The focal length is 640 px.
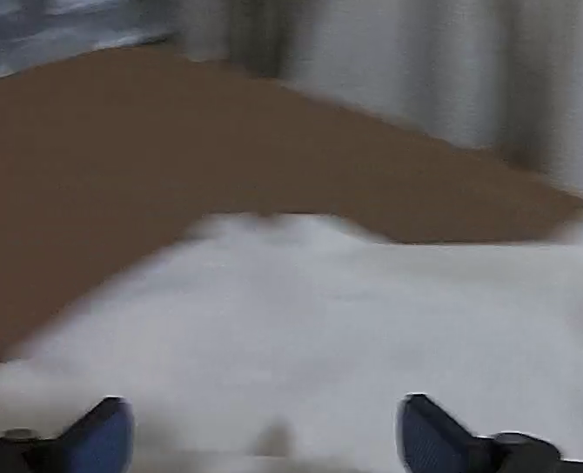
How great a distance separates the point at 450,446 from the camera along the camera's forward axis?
0.343ft

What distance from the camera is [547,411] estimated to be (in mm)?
261

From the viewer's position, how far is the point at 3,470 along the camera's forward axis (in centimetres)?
8.2

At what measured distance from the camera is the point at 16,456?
0.289 ft

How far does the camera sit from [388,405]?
265 millimetres

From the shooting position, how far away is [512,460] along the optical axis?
0.089 metres

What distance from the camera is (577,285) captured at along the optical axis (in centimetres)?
31.4

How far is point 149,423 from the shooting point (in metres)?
0.250

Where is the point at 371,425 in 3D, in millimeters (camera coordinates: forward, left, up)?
(256, -33, -76)

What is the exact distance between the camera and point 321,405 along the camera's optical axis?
0.866 ft
